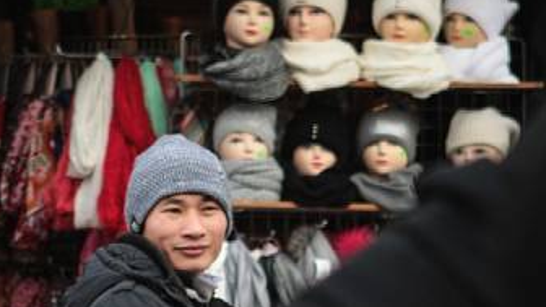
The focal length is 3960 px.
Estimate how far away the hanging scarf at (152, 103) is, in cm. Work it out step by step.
Endpoints: (145, 58), (162, 135)
Physical span ~ 32.6 cm
Span in pixels = sqrt((162 - 145)**2 + (135 - 58)**2) = 79 px
Depth = focal length * physical span / span in pixels = 3960 * 32.6 / 79 = 1634.1 cm
